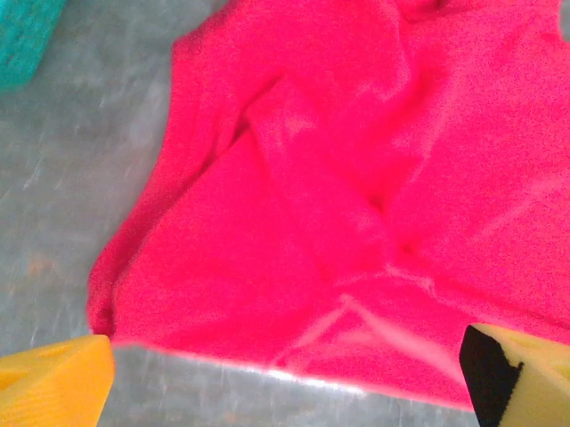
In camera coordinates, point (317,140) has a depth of 0.232m.
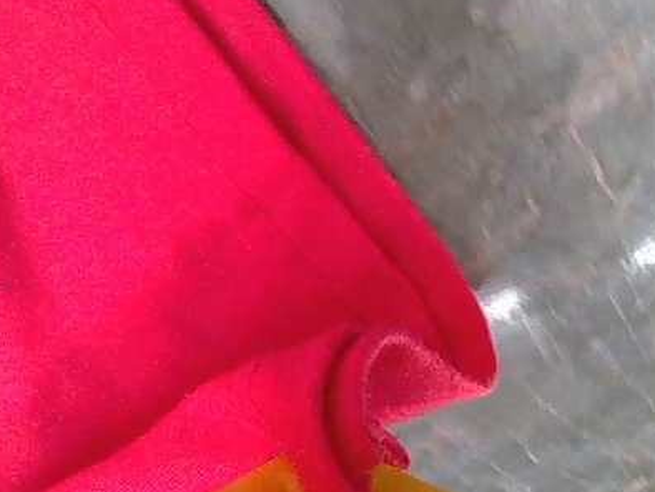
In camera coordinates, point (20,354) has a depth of 0.140m.
